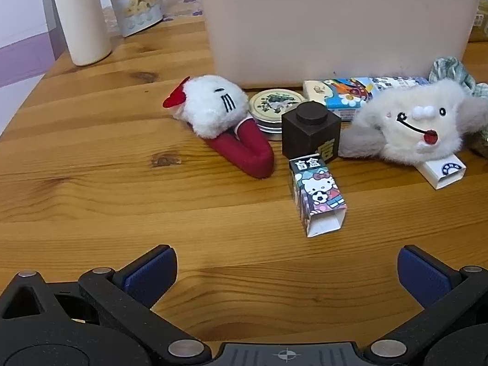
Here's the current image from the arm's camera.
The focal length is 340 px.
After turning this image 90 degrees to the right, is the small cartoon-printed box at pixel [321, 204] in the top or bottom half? bottom
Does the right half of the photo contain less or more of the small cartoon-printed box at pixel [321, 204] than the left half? more
